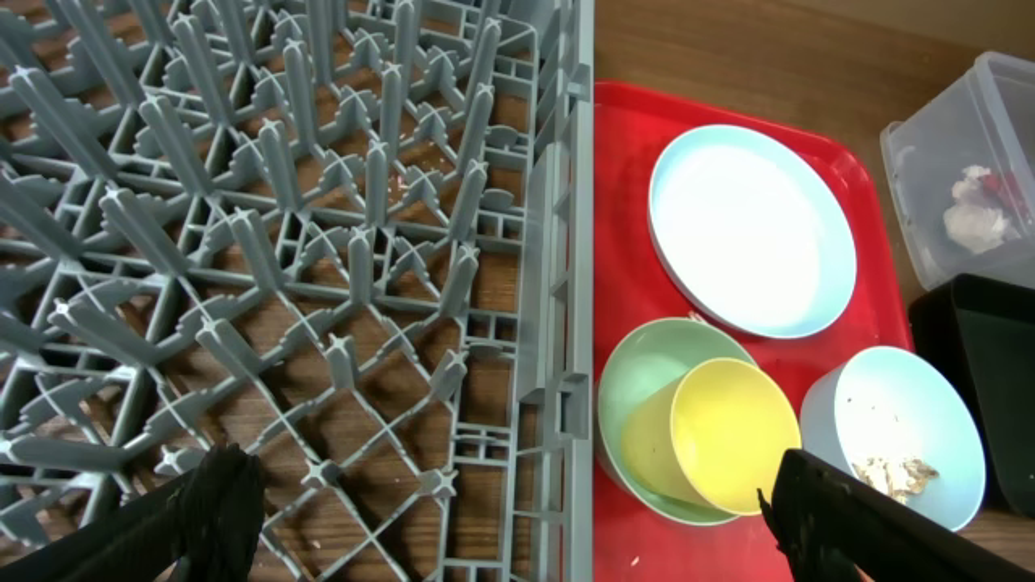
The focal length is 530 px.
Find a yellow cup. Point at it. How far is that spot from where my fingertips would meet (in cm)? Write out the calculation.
Where the fingertips would meet: pixel (513, 478), depth ≈ 9.5 cm
Yellow cup: pixel (709, 434), depth ≈ 31.8 cm
Forward = object depth − fingertip depth = 31.8 − 9.5 = 22.3 cm
Right of the fingertips ≈ 11.7 cm
Down from the fingertips ≈ 5.2 cm
Straight-line distance = √(forward² + right² + down²) = √(22.3² + 11.7² + 5.2²) = 25.7 cm
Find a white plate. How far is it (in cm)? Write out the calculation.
Location: (749, 225)
Edge pixels: (665, 149), (835, 318)
Span in pixels = √((835 − 665)² + (318 − 149)²) = 240 px
Physical span ≈ 18.2 cm
Depth = focal length × physical span ÷ span in pixels = 530 × 18.2 ÷ 240 = 40.2 cm
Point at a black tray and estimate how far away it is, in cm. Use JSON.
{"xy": [996, 346], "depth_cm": 45.3}
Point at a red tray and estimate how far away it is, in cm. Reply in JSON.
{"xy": [649, 548], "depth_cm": 31.7}
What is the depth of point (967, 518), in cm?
32.5
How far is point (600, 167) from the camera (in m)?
0.414
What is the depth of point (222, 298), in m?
0.285
